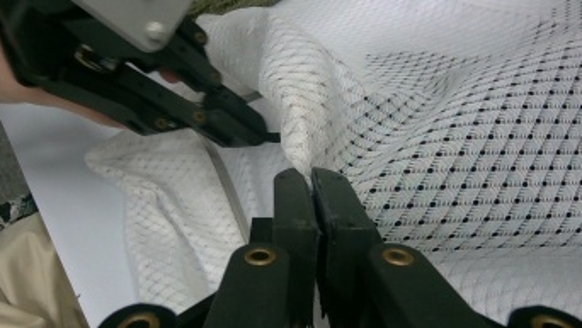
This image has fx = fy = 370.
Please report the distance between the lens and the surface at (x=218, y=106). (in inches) It's roughly 7.9 inches from the lens.
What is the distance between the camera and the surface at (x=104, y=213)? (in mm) 244 millimetres from the camera.
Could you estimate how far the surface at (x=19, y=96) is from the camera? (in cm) Somewhere near 17.7 centimetres.
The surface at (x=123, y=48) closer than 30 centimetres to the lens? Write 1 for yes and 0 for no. 1
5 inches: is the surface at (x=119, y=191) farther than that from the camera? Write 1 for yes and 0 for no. 1
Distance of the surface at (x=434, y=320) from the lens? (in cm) That's 5.5 centimetres.
